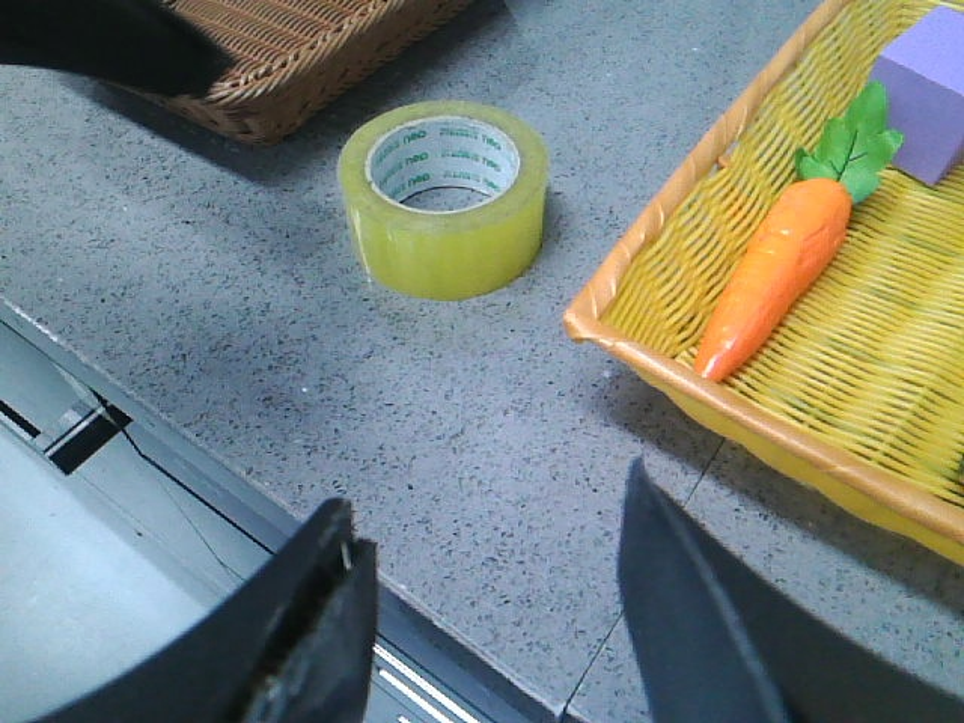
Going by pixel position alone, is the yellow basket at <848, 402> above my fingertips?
yes
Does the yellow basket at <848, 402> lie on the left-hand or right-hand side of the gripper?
right
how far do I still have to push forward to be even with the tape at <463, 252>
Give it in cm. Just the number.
26.4
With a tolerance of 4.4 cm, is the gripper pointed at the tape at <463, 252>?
yes
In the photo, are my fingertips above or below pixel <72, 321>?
below
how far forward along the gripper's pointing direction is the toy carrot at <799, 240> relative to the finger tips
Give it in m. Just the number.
0.257
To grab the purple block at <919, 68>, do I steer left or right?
right
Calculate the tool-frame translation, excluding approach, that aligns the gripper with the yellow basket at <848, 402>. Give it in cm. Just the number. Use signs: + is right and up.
16.5, -7.4
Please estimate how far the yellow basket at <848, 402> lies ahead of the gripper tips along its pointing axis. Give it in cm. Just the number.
21.4
